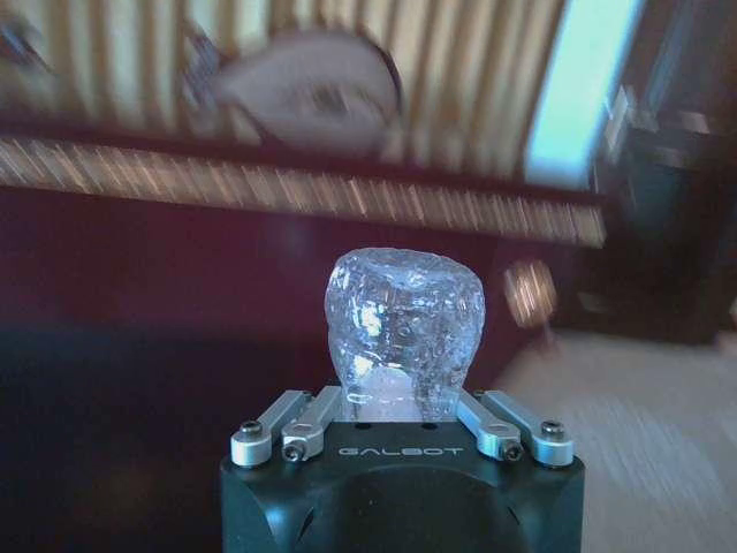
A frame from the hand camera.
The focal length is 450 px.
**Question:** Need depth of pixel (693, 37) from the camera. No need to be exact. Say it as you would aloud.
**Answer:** One hundred forty-eight centimetres

